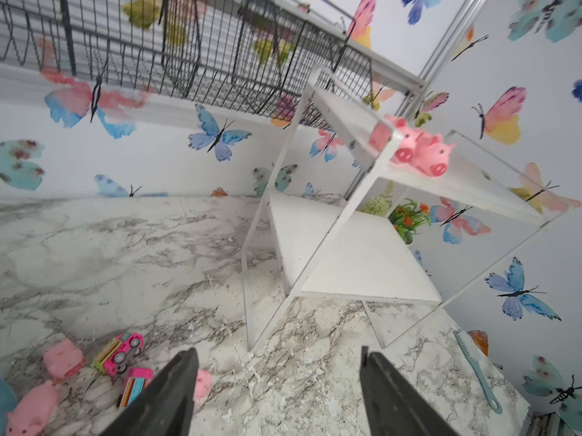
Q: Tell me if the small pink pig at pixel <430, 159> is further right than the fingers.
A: yes
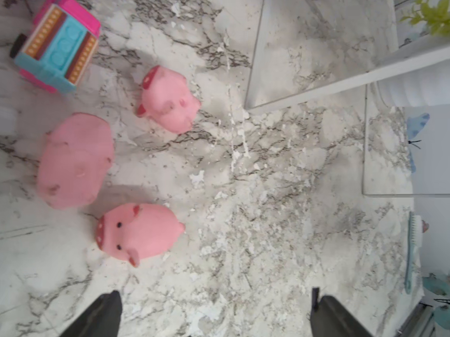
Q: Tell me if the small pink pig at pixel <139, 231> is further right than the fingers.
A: no
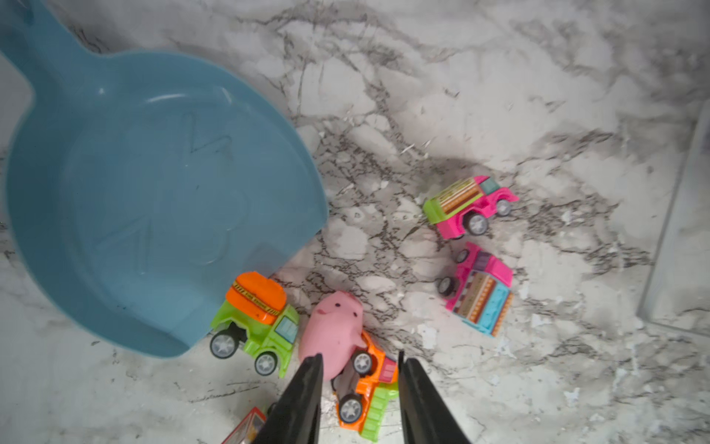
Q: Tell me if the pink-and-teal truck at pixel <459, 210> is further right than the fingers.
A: yes
